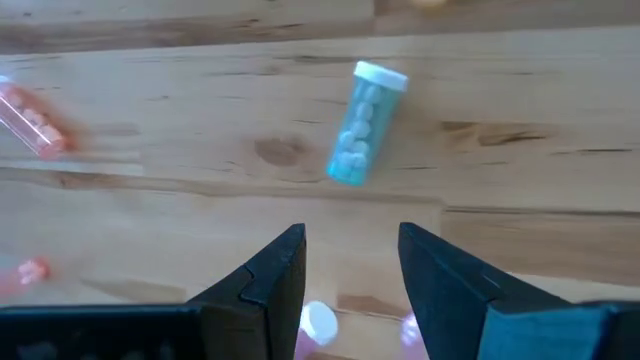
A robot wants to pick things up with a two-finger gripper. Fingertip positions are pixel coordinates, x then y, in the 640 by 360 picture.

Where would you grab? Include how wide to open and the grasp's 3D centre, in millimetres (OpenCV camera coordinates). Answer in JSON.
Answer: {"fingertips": [[344, 186], [386, 55]], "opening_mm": 78, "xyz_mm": [21, -31, 184]}

